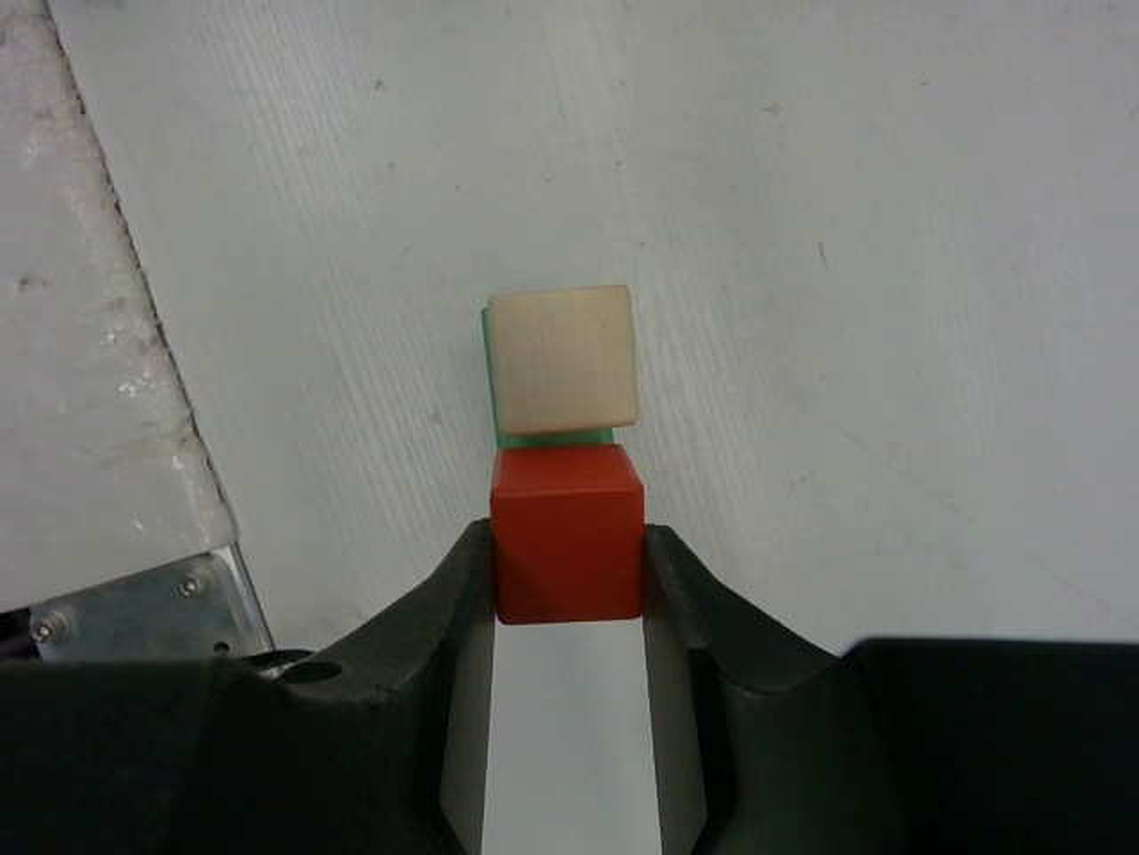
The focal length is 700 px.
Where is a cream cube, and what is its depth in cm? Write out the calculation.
Position in the image: (563, 357)
Opposite edges: (490, 368), (636, 355)
Span in the image = √((636 - 490)² + (368 - 355)²) = 147 px
Physical span ≈ 3.1 cm
Depth = focal length × physical span / span in the image = 700 × 3.1 / 147 = 14.8 cm
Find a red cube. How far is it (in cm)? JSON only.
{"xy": [566, 513], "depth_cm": 13.2}
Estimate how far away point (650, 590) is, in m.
0.128
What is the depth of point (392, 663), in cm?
7.6
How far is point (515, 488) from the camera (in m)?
0.133
